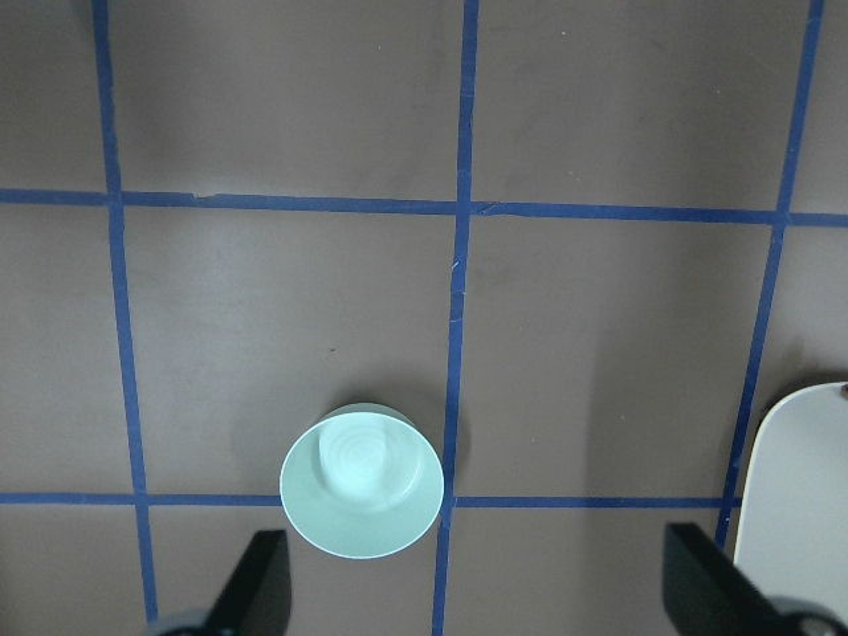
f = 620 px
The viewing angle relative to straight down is 15°.
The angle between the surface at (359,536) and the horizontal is 72°.
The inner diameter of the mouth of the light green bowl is 4.5 inches.
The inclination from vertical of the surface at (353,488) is 87°.
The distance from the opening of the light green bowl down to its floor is 1.7 inches.
